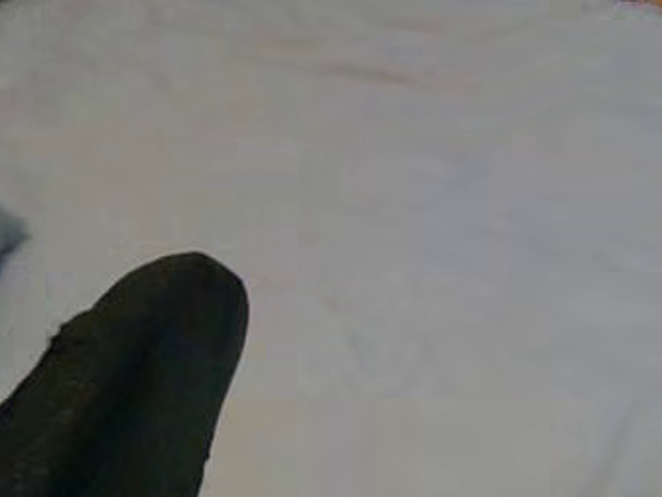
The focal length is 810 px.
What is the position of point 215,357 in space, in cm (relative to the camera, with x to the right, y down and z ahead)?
(-1.3, 1.3, 9.7)

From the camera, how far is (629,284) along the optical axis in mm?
442

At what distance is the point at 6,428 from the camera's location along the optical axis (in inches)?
2.68

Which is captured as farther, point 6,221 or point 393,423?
point 6,221

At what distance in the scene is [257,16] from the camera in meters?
0.93

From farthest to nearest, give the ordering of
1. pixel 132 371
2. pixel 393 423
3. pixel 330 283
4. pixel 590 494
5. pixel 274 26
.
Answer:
pixel 274 26 → pixel 330 283 → pixel 393 423 → pixel 590 494 → pixel 132 371

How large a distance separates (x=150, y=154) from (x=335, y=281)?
0.27 m

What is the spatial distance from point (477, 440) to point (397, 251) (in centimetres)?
16.2

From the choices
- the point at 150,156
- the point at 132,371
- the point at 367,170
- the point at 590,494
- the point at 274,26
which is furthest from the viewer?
the point at 274,26

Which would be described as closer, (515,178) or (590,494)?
(590,494)

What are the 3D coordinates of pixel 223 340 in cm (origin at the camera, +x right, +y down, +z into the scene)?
(-1.3, 1.1, 9.9)

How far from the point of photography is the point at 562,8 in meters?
0.79

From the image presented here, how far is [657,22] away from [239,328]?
720 mm

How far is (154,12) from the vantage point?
39.68 inches

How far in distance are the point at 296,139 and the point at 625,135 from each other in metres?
0.26

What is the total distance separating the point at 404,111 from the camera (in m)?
0.67

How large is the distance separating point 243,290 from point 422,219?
43.2 cm

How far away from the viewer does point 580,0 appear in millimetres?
797

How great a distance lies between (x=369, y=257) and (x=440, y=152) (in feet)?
0.44

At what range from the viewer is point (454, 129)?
628 millimetres

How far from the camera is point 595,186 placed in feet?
1.73

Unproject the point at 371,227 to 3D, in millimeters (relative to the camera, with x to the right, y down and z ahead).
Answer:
(28, -13, 538)

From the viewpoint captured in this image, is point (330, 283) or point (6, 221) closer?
point (330, 283)
